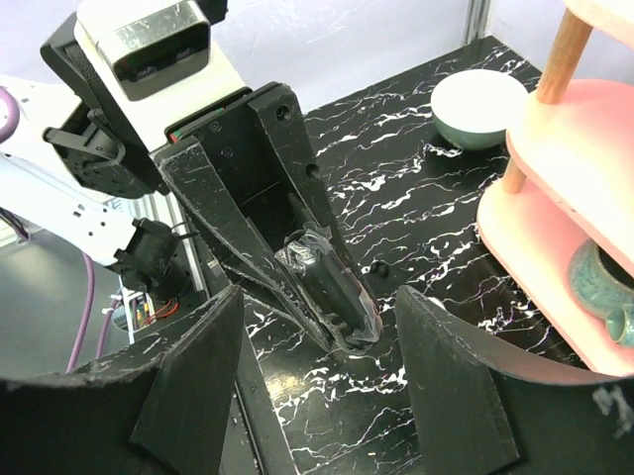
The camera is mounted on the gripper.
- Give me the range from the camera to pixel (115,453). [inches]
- The z-distance from the camera to pixel (115,453) is 2.4 in.
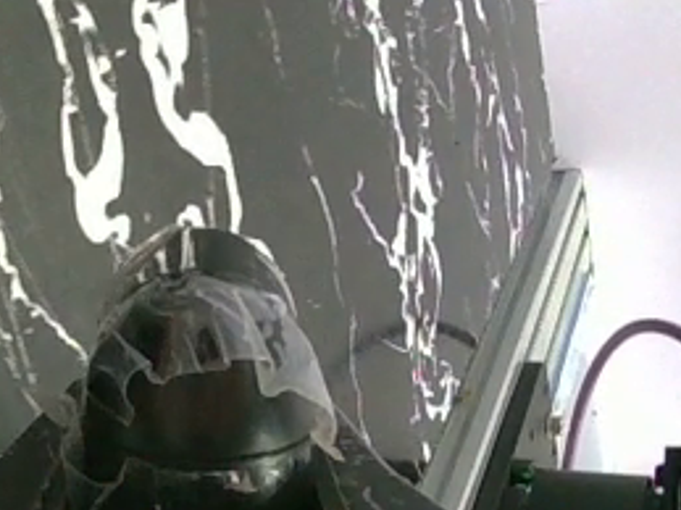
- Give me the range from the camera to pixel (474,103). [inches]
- The z-distance from the camera to pixel (474,103) is 18.8 in.
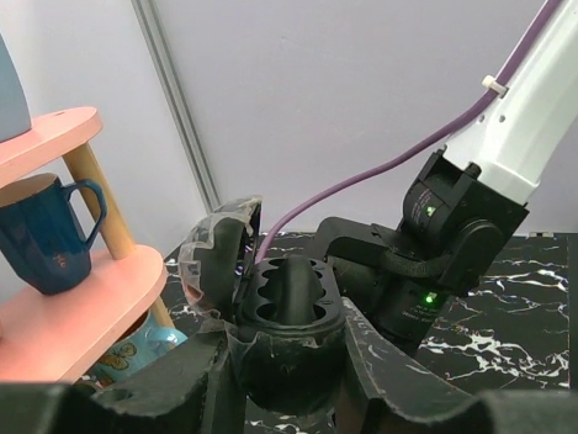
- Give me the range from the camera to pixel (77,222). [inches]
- The z-distance from the camera to pixel (77,222) is 20.0 in.
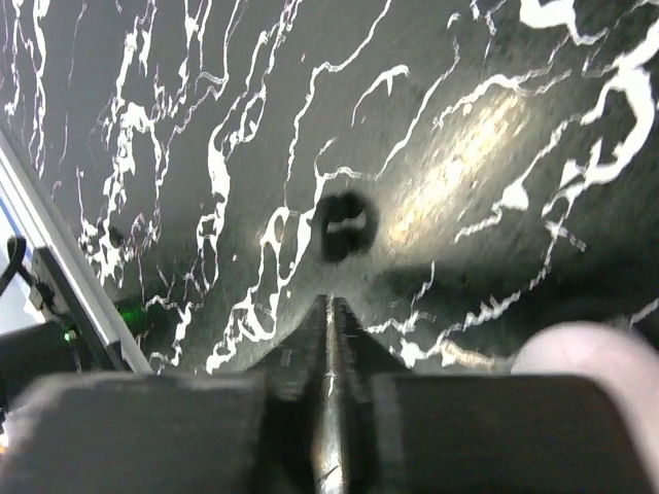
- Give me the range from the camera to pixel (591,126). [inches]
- The z-distance from the camera to pixel (591,126) is 4.2 in.
